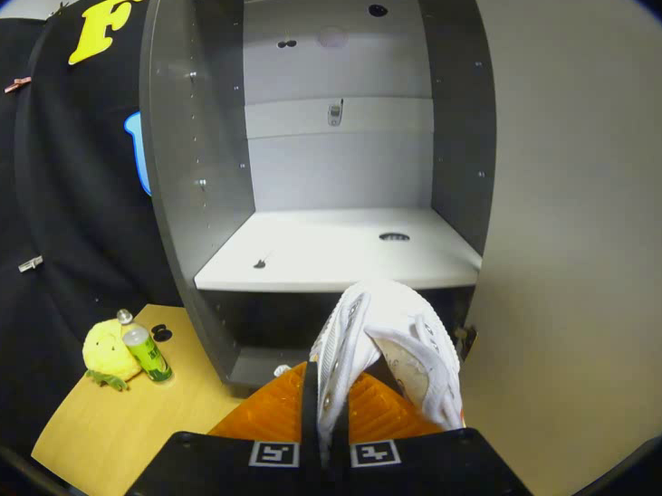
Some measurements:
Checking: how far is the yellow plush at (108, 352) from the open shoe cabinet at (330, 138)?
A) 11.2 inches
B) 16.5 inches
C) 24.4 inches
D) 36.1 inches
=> C
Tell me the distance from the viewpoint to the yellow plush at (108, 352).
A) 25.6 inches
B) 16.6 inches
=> B
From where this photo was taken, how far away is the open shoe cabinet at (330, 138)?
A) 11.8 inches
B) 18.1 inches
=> B
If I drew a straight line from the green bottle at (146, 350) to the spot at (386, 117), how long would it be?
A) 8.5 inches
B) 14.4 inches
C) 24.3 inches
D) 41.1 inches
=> C
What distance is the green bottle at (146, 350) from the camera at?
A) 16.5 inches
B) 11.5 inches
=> A
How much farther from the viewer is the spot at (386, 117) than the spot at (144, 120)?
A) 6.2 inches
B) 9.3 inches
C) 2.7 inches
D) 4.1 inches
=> B
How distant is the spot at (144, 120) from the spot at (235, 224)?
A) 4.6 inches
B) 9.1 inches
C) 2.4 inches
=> B
